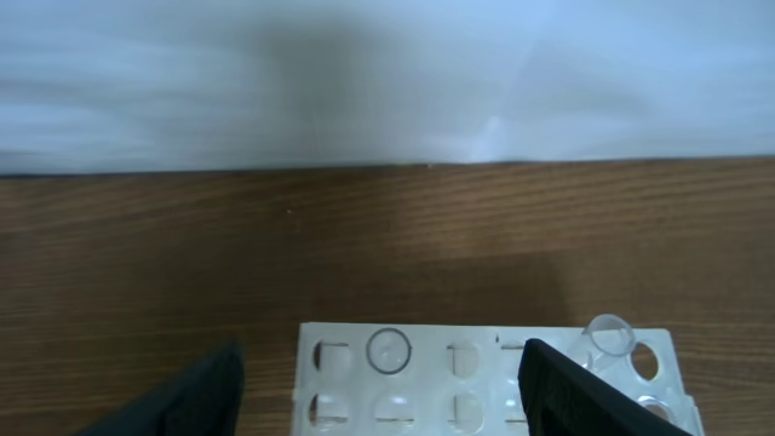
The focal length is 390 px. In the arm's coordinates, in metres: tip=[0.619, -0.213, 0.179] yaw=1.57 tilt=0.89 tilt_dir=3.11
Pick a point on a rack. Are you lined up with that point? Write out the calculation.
Rack: at (486, 382)
Going straight down, the gripper lands at: (373, 379)
Gap right in the picture ≈ 0.052 m
Gap up in the picture ≈ 0.000 m
Picture right, in the arm's axes = (cos(yaw), sin(yaw)) = (cos(1.57), sin(1.57)) = (0.001, 1.000)
Picture up, in the arm's axes = (-sin(yaw), cos(yaw)) = (-1.000, 0.001)
Move = gap right * picture right + gap up * picture up = 0.052 * (0.001, 1.000) + 0.000 * (-1.000, 0.001) = (0.000, 0.052) m
Target = tip + move = (0.619, -0.213) + (0.000, 0.052) = (0.619, -0.161) m
Distance to move = sqrt(0.000^2 + 0.052^2) = 0.052 m
Lined up (within 0.02 m)? 0.052 >= 0.02, so no
